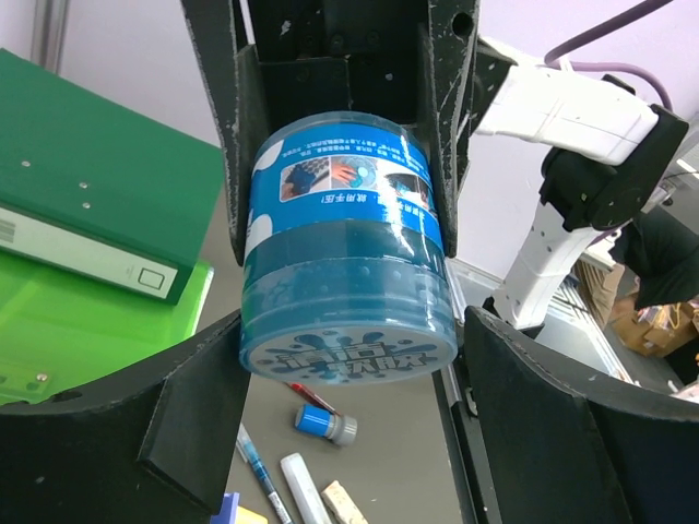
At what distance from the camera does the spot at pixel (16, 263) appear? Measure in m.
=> 0.425 metres
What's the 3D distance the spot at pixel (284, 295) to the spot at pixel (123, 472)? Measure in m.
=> 0.050 metres
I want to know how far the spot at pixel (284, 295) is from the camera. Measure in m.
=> 0.106 metres
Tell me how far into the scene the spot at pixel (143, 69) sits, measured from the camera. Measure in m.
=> 0.681 metres
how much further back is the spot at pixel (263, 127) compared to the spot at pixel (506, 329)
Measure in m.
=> 0.061 metres
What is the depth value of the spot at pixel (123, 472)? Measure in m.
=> 0.068 metres
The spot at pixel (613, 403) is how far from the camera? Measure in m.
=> 0.066 metres
